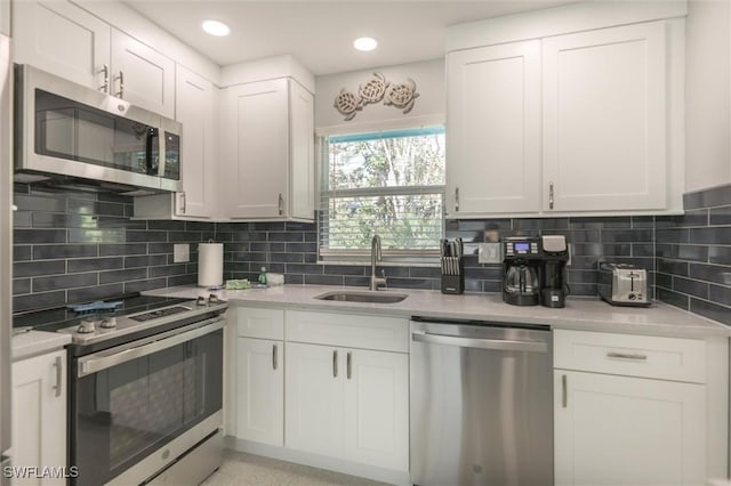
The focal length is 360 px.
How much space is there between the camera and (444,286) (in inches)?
90.2

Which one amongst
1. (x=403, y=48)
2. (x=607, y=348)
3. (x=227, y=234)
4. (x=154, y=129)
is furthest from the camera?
(x=227, y=234)

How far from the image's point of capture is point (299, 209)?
2.54m

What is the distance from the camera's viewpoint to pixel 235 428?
2.16 meters

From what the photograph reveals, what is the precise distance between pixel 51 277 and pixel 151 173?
705 millimetres

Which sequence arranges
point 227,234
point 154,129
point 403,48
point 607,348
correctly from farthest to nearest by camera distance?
point 227,234 → point 403,48 → point 154,129 → point 607,348

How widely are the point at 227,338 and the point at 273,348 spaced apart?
1.04 ft

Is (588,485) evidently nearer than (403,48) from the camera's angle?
Yes

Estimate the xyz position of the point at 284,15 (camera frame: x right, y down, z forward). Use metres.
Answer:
(-0.44, -1.24, 1.98)

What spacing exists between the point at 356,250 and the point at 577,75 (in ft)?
5.53

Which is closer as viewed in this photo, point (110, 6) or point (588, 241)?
point (110, 6)

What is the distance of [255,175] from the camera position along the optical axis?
2.53 m

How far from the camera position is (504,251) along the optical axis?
190 cm

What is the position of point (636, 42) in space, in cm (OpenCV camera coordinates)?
(133, -99, 179)

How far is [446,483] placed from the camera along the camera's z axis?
69.6 inches

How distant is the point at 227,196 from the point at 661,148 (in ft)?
8.39

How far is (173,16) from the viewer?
6.57ft

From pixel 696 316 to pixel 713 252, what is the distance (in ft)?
0.98

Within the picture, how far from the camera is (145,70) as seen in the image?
2012mm

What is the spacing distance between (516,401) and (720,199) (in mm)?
1194

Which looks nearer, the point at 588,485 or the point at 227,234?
the point at 588,485

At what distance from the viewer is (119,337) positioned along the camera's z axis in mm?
1512

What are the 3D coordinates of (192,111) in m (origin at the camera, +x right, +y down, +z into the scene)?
(-1.11, -0.85, 2.34)
